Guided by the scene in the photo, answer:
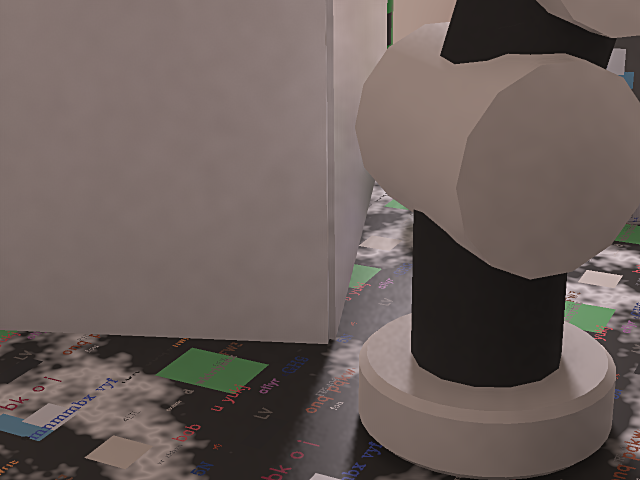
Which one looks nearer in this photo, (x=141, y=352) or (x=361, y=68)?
(x=141, y=352)

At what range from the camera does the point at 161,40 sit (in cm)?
59.9

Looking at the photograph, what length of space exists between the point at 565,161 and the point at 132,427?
0.246m

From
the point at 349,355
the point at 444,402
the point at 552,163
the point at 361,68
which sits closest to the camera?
the point at 552,163

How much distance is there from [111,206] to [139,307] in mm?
62

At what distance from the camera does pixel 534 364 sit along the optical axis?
1.727 ft

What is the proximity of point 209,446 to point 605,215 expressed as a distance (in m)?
0.213

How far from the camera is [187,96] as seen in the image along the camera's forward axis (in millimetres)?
608

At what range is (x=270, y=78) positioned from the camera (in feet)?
1.966

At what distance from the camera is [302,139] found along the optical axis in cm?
60.9

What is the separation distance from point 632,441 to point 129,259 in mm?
287

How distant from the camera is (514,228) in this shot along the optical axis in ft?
1.569

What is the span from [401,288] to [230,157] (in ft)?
0.535

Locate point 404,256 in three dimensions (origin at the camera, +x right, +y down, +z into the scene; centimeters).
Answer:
(5.7, 1.1, 77.4)

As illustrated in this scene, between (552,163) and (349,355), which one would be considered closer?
(552,163)

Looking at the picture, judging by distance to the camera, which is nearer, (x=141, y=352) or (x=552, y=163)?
(x=552, y=163)

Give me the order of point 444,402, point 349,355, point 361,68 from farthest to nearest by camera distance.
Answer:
point 361,68 → point 349,355 → point 444,402

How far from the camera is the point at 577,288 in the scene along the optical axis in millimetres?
720

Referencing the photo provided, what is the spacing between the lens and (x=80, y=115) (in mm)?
619

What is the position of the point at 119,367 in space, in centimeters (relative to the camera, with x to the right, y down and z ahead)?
(-10.9, 6.9, 62.5)

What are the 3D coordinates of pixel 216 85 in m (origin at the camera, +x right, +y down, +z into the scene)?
(-0.054, -0.081, 0.604)

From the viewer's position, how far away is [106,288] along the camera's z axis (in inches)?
25.75

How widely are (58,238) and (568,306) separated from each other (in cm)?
30.3
